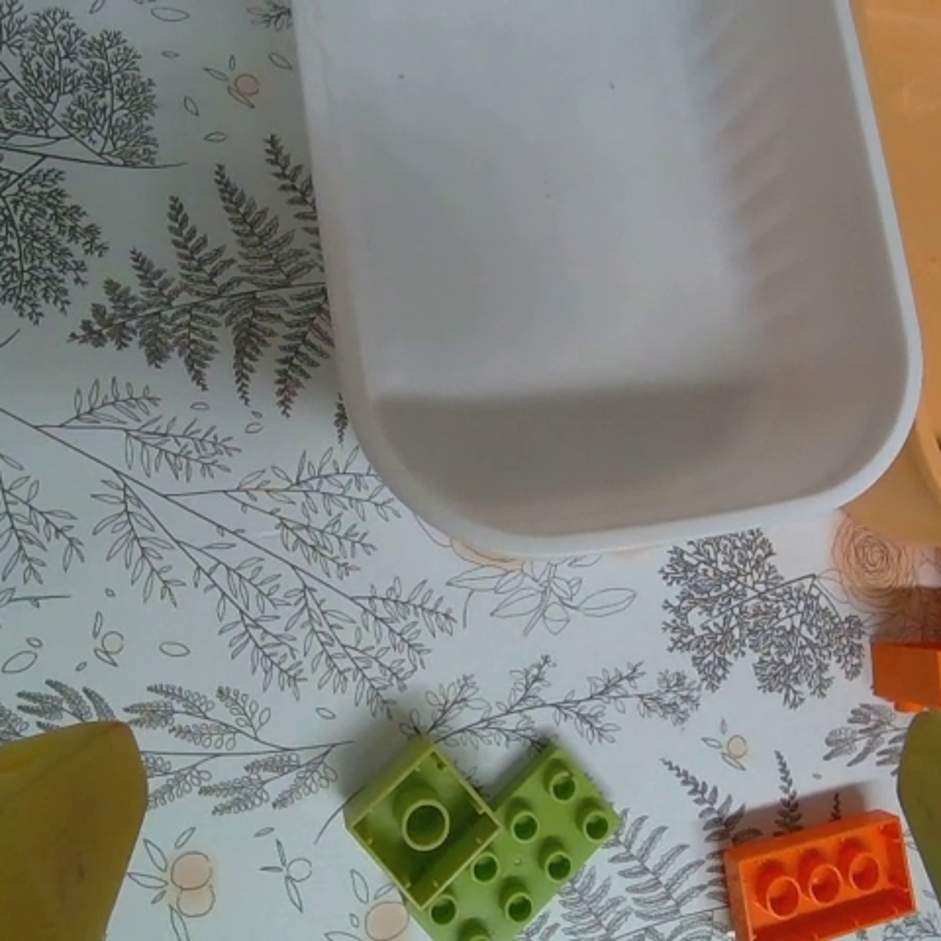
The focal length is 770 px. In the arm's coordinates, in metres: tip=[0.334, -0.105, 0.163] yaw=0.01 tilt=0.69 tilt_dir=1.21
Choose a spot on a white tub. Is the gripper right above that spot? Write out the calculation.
White tub: at (618, 530)
Where the gripper would land: (380, 671)
Gap right in the image ≈ 0.050 m
Gap up in the image ≈ 0.036 m
Image right, in the arm's axes = (cos(yaw), sin(yaw)) = (cos(0.01), sin(0.01)) = (1.000, 0.010)
Image up, in the arm's axes = (-sin(yaw), cos(yaw)) = (-0.010, 1.000)
Move = gap right * image right + gap up * image up = 0.050 * (1.000, 0.010) + 0.036 * (-0.010, 1.000) = (0.050, 0.036) m
Goal = tip + move = (0.334, -0.105) + (0.050, 0.036) = (0.384, -0.069) m
Distance to move = sqrt(0.050^2 + 0.036^2) = 0.062 m
Lined up (within 0.02 m)? 0.062 >= 0.02, so no
